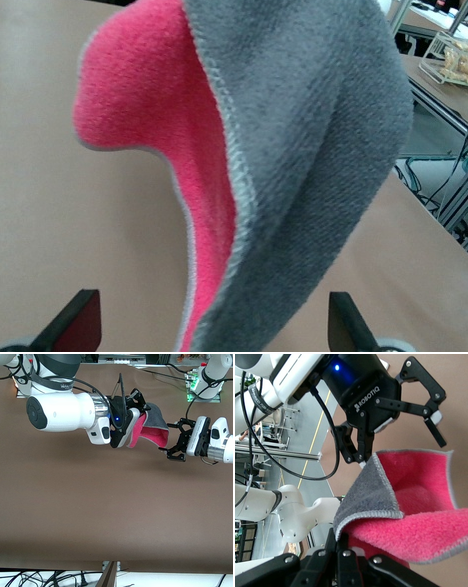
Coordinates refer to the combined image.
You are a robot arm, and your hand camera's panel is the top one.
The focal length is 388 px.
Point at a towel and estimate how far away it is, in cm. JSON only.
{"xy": [288, 157], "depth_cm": 12.2}
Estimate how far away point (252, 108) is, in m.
0.126
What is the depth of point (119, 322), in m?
0.479
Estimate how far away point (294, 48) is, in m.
0.129
